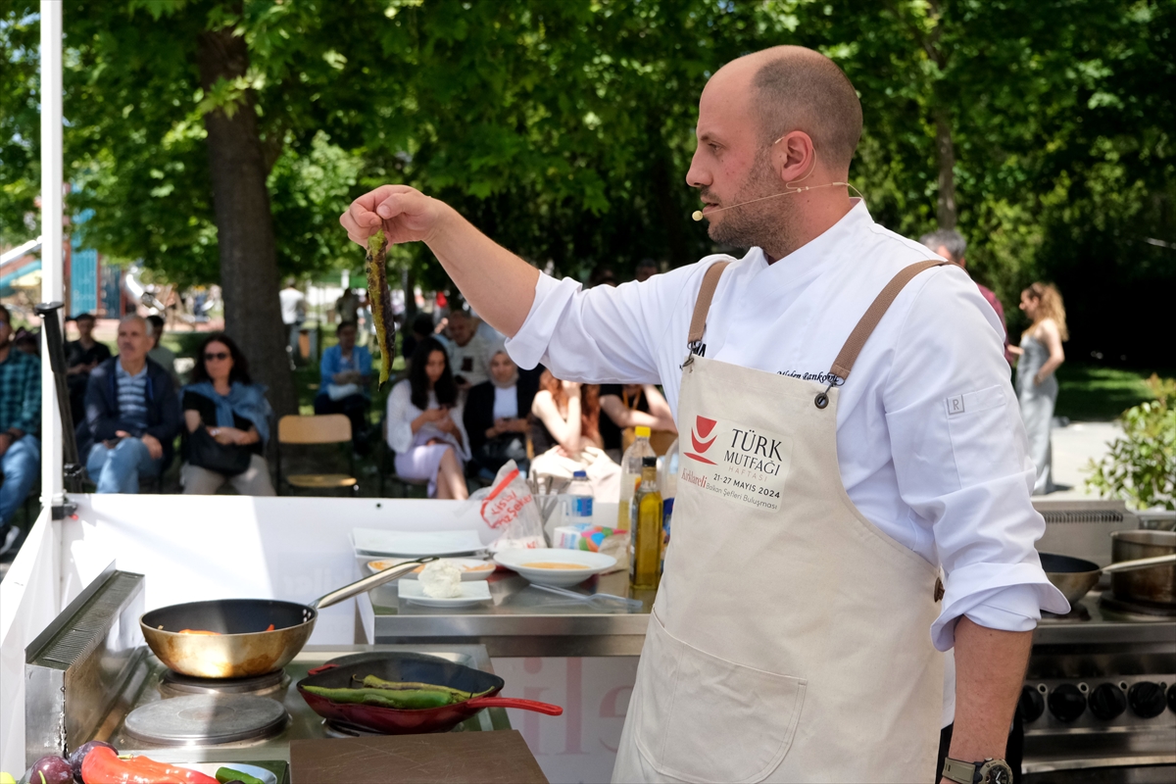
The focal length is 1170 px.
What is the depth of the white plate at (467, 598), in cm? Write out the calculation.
Edge pixels: (398, 592), (490, 593)
True size: about 23.5 cm
Apparent size = sqrt((490 - 398)^2 + (593 - 592)^2) = 92 px
Distance = focal length * true size / apparent size = 1170 * 23.5 / 92 = 298.9 cm
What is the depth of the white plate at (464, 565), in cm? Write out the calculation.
Edge pixels: (367, 565), (494, 570)
True size: about 35.2 cm
Apparent size = sqrt((494 - 367)^2 + (570 - 565)^2) = 127 px
Distance = focal length * true size / apparent size = 1170 * 35.2 / 127 = 324.3 cm
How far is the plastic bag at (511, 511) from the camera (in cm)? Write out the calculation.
Edge pixels: (506, 463), (544, 547)
True size: about 29.2 cm
Apparent size = sqrt((544 - 506)^2 + (547 - 463)^2) = 92 px
Distance = focal length * true size / apparent size = 1170 * 29.2 / 92 = 371.3 cm
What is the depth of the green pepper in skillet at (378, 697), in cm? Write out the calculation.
Edge pixels: (306, 690), (452, 696)
True size: about 26.1 cm
Apparent size = sqrt((452 - 306)^2 + (696 - 690)^2) = 146 px
Distance = focal length * true size / apparent size = 1170 * 26.1 / 146 = 209.2 cm
